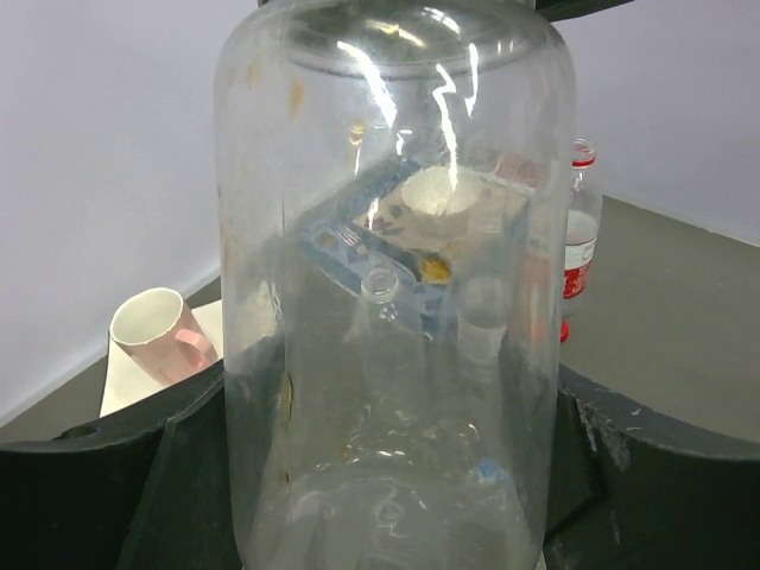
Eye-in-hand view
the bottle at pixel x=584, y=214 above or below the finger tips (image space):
above
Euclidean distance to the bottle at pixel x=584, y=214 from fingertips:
390 mm
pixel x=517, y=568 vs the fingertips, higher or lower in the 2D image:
lower
